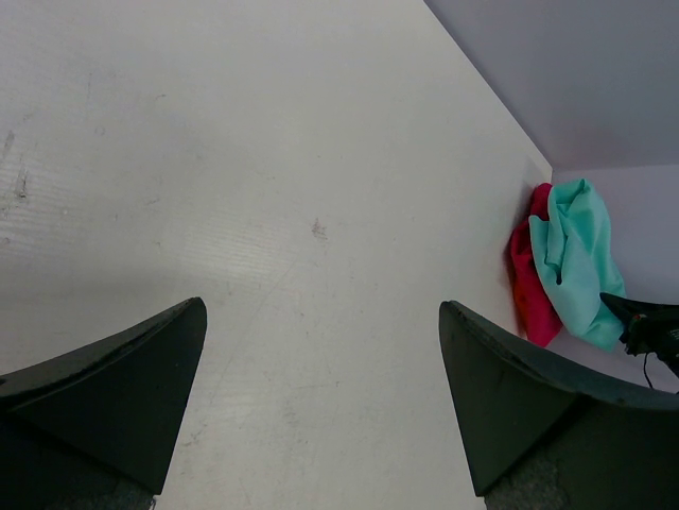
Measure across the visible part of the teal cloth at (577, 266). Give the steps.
True size ≈ 26.6 cm
Endpoints: (560, 184), (594, 344)
Size in pixels = √((594 − 560)² + (344 − 184)²) = 164 px
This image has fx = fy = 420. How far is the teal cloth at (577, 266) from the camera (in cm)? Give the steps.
Depth = focal length × true size / size in pixels = 420 × 26.6 / 164 = 68.1 cm
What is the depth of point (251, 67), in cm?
27.1
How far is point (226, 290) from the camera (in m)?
0.27
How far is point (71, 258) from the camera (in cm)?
20.2
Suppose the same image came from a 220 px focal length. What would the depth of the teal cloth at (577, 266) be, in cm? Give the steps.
Depth = focal length × true size / size in pixels = 220 × 26.6 / 164 = 35.7 cm
